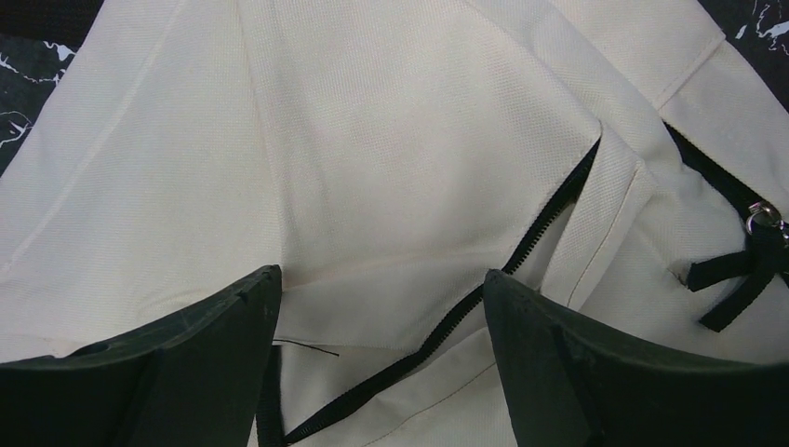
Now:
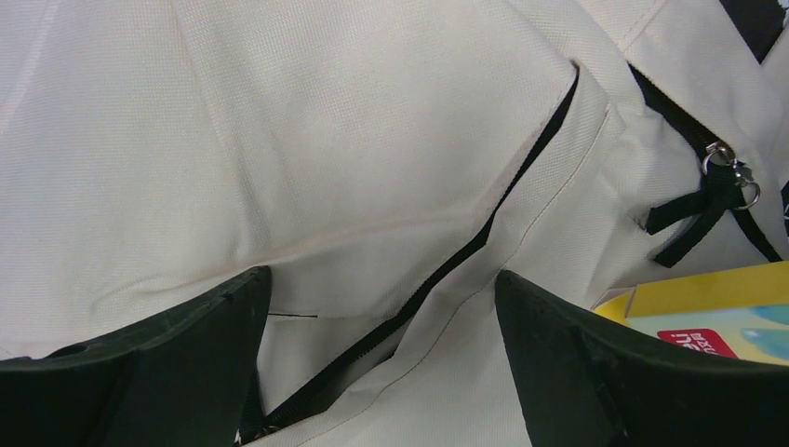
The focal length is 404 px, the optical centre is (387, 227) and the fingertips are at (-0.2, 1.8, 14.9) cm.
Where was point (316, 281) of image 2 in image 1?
[342, 308]
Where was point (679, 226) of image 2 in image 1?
[726, 287]
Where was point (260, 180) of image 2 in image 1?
[301, 208]
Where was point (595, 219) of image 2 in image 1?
[632, 272]
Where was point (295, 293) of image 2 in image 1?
[320, 320]
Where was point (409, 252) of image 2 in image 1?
[433, 285]
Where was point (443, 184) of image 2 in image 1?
[468, 225]
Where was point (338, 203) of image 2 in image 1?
[370, 234]
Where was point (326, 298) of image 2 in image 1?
[350, 326]
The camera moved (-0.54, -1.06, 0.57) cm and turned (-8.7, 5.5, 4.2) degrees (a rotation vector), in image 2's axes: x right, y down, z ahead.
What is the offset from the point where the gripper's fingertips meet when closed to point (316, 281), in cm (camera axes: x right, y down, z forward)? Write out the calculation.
In image 1: (342, 308)
Lens distortion: small
Corrected for the turn = (342, 308) rotated by (8.7, -5.5, -4.2) degrees = (307, 251)
Parallax in y = 251 − 281 = -30 px
Pixels from centre = 251 − 227 = 24 px
Depth = (focal length × move down − pixels from centre × move ahead) ÷ parallax = (404 × (-1.06) − 24 × 0.57) ÷ (-30) = (-428.24 − 13.68) ÷ (-30) = -441.92 ÷ (-30) = 14.7 cm
Right of the camera = (x − centre x) × depth ÷ focal length = (316 − 387) × 14.7 ÷ 404 = -2.6 cm
Down from the camera = (y − centre y) × depth ÷ focal length = (281 − 227) × 14.7 ÷ 404 = 2.0 cm
Offset = (right, down, depth) − fingertips = (-2.6, 2.0, 14.7) − (-0.2, 1.8, 14.9) = (-2.4, 0.2, -0.2) cm
Is that point where the fingertips would close? maybe
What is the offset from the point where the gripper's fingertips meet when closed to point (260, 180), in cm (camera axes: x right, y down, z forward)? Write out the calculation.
In image 1: (301, 208)
Lens distortion: small
Corrected for the turn = (301, 208) rotated by (8.7, -5.5, -4.2) degrees = (254, 152)
Parallax in y = 152 − 180 = -28 px
Pixels from centre = 152 − 227 = -75 px
Depth = (focal length × move down − pixels from centre × move ahead) ÷ parallax = (404 × (-1.06) − (-75) × 0.57) ÷ (-28) = (-428.24 − (-42.75)) ÷ (-28) = -385.49 ÷ (-28) = 13.8 cm
Right of the camera = (x − centre x) × depth ÷ focal length = (260 − 387) × 13.8 ÷ 404 = -4.3 cm
Down from the camera = (y − centre y) × depth ÷ focal length = (180 − 227) × 13.8 ÷ 404 = -1.6 cm
Offset = (right, down, depth) − fingertips = (-4.3, -1.6, 13.8) − (-0.2, 1.8, 14.9) = (-4.1, -3.4, -1.1) cm
Is that point where the fingertips would close? no
